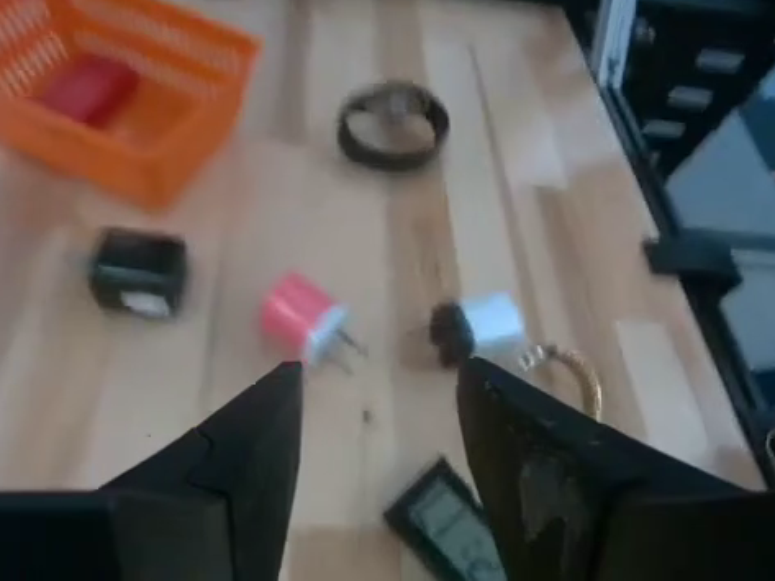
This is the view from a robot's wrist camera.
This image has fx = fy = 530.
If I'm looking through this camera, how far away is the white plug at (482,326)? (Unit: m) Approximately 0.251 meters.
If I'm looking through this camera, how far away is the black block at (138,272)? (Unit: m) Approximately 0.237 meters.
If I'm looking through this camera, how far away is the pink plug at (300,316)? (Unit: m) Approximately 0.240 meters.
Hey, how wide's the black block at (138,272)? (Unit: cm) Approximately 4.2 centimeters.
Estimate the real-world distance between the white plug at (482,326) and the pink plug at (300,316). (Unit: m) Approximately 0.086 meters.
